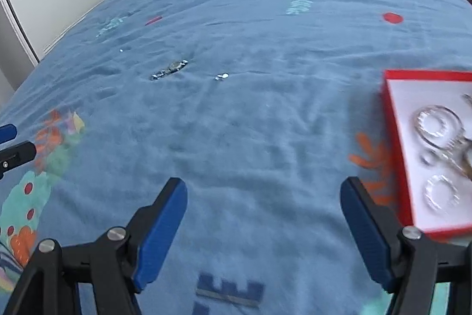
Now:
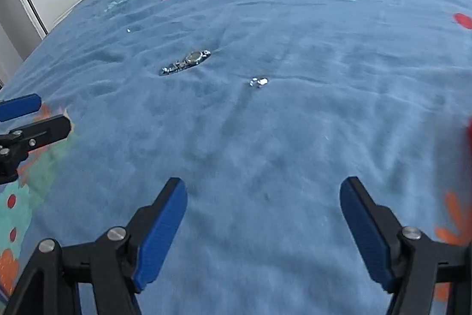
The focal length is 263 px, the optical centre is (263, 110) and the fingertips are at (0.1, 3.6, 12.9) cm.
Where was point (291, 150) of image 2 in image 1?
[243, 115]
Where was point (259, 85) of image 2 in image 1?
[222, 79]
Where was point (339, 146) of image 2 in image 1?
[276, 109]
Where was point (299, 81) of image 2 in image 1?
[250, 73]
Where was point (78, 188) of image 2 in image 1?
[91, 161]
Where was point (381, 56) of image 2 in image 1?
[312, 52]
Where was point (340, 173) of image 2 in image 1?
[277, 125]
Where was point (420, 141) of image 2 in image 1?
[337, 102]
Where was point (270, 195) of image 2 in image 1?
[230, 142]
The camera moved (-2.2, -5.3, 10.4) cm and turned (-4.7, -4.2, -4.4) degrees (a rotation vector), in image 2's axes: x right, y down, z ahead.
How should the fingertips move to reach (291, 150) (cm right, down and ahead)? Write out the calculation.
Match in image 1: (243, 115)
Lens distortion: small
Without the rotation = (243, 115) rotated by (4.7, 4.2, 4.4) degrees = (263, 93)
Parallax in y = 93 - 150 = -57 px
Pixels from centre = 93 - 110 = -17 px
Depth = (focal length × move down - pixels from centre × move ahead) / parallax = (263 × (-5.3) - (-17) × 10.4) / (-57) = (-1393.9 - (-176.8)) / (-57) = -1217.1 / (-57) = 21.4 cm
Right of the camera = (x - centre x) × depth / focal length = (291 - 263) × 21.4 / 263 = 2.3 cm
Down from the camera = (y - centre y) × depth / focal length = (150 - 110) × 21.4 / 263 = 3.3 cm
From the fingertips = (right, down, depth) - fingertips = (2.3, 3.3, 21.4) - (0.1, 3.6, 12.9) = (2.2, -0.3, 8.5) cm
Is that point where the fingertips would close? no
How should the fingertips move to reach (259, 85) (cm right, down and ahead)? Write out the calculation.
Match in image 1: (222, 79)
Lens distortion: small
Without the rotation = (222, 79) rotated by (4.7, 4.2, 4.4) degrees = (244, 55)
Parallax in y = 55 - 85 = -30 px
Pixels from centre = 55 - 110 = -55 px
Depth = (focal length × move down - pixels from centre × move ahead) / parallax = (263 × (-5.3) - (-55) × 10.4) / (-30) = (-1393.9 - (-572)) / (-30) = -821.9 / (-30) = 27.4 cm
Right of the camera = (x - centre x) × depth / focal length = (259 - 263) × 27.4 / 263 = -0.4 cm
Down from the camera = (y - centre y) × depth / focal length = (85 - 110) × 27.4 / 263 = -2.6 cm
From the fingertips = (right, down, depth) - fingertips = (-0.4, -2.6, 27.4) - (0.1, 3.6, 12.9) = (-0.5, -6.2, 14.5) cm
Is that point where the fingertips would close? no
